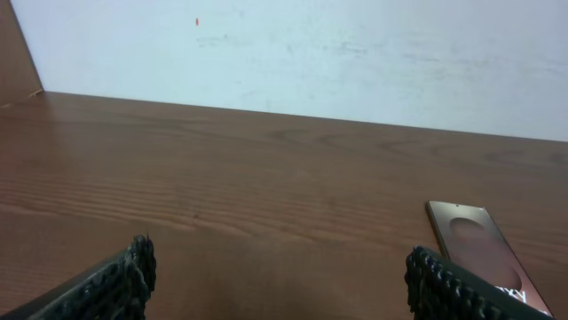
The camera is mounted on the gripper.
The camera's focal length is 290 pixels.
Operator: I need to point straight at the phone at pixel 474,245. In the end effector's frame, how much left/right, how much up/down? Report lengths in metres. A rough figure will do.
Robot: right by 0.21 / down by 0.16
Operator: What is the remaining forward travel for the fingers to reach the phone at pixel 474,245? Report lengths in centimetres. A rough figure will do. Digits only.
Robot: 18
